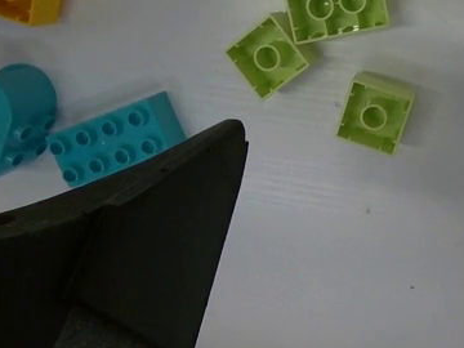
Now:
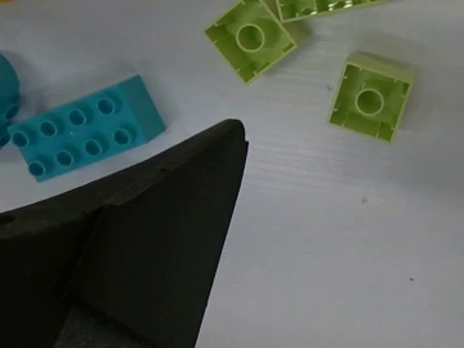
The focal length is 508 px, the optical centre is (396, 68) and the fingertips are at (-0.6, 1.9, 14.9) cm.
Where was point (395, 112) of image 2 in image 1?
[397, 127]
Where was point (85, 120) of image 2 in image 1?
[116, 131]
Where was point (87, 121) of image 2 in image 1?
[117, 132]
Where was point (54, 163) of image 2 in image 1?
[86, 170]
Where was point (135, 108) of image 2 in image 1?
[161, 121]
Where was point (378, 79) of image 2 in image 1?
[382, 96]
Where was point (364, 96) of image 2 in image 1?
[369, 111]
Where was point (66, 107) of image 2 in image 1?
[99, 119]
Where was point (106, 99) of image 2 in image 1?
[135, 112]
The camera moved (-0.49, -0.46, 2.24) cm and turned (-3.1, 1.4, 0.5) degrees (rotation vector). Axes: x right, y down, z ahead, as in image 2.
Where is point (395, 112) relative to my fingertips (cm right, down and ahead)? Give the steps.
Match in image 1: (397, 127)
Lens distortion: small
Without the rotation = (397, 127) rotated by (3.1, -1.4, -0.5) degrees = (385, 99)
Shift in y = 99 - 112 = -13 px
Pixels from centre = 99 - 68 = 31 px
Depth = (focal length × move down - pixels from centre × move ahead) / shift = (508 × (-0.46) - 31 × 2.24) / (-13) = (-233.68 - 69.44) / (-13) = -303.12 / (-13) = 23.3 cm
Right of the camera = (x - centre x) × depth / focal length = (395 - 396) × 23.3 / 508 = 0.0 cm
Down from the camera = (y - centre y) × depth / focal length = (112 - 68) × 23.3 / 508 = 2.0 cm
From the fingertips = (right, down, depth) - fingertips = (0.0, 2.0, 23.3) - (-0.6, 1.9, 14.9) = (0.6, 0.1, 8.4) cm
Between the fingers? no
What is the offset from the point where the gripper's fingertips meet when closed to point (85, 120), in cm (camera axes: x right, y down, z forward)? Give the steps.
Match in image 1: (116, 131)
Lens distortion: small
Without the rotation = (116, 131) rotated by (3.1, -1.4, -0.5) degrees = (102, 106)
Shift in x = 102 - 85 = 17 px
Pixels from centre = 102 - 396 = -294 px
Depth = (focal length × move right - pixels from centre × move ahead) / shift = (508 × (-0.49) - (-294) × 2.24) / 17 = (-248.92 - (-658.56)) / 17 = 409.64 / 17 = 24.1 cm
Right of the camera ≈ -15.0 cm
Down from the camera ≈ 2.5 cm
From the fingertips = (right, down, depth) - fingertips = (-15.0, 2.5, 24.1) - (-0.6, 1.9, 14.9) = (-14.4, 0.6, 9.2) cm
Between the fingers? no
